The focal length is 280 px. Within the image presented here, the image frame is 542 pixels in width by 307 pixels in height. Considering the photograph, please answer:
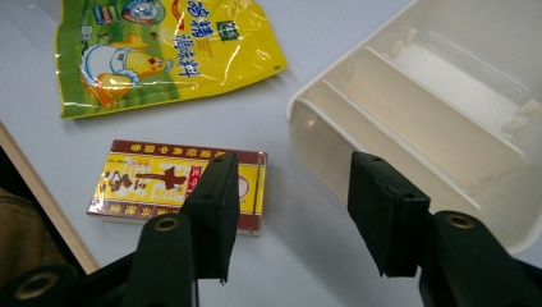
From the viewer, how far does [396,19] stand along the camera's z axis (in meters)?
0.238

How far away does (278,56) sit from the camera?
0.880 feet

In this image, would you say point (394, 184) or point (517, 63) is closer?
point (394, 184)

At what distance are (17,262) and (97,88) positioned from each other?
160 mm

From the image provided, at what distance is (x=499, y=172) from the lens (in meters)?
0.188

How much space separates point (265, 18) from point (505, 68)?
0.791 ft

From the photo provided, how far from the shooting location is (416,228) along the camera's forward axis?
0.236 feet

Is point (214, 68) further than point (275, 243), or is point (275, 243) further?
point (214, 68)

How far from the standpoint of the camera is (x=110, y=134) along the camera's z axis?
24.2 centimetres

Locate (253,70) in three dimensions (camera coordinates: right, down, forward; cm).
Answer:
(-1.6, -7.7, 26.0)

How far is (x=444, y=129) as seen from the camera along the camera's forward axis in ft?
0.659

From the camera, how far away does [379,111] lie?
0.789 feet

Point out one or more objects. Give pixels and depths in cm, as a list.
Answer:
- small yellow box (159, 186): 19.8 cm
- cream divided tray (448, 115): 19.2 cm

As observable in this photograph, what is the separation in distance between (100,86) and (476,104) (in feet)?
1.125

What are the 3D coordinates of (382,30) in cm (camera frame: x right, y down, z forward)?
(9.4, -10.3, 23.1)

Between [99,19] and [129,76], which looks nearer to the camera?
[129,76]

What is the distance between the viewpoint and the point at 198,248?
0.073 meters

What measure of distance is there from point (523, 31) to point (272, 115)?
23.0 cm
